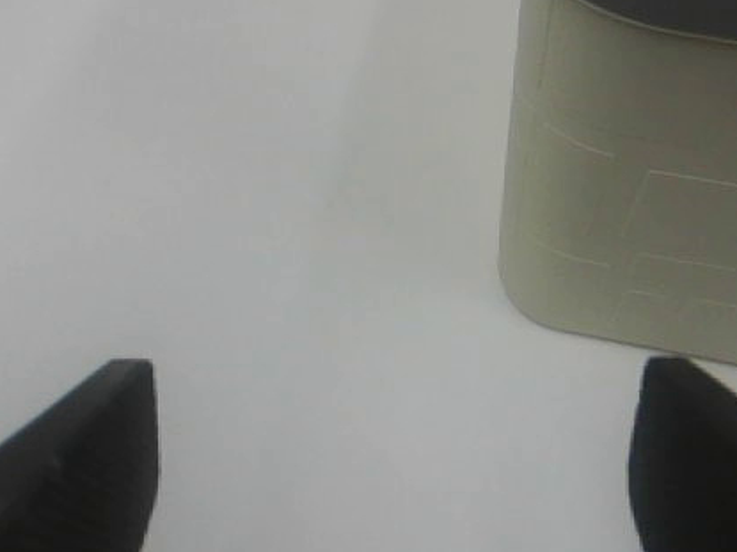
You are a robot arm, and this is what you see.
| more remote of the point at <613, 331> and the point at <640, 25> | the point at <613, 331> |
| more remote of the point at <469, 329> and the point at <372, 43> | the point at <372, 43> |
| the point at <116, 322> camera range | 406 mm |
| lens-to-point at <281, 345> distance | 401 mm |
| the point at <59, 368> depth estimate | 394 mm |
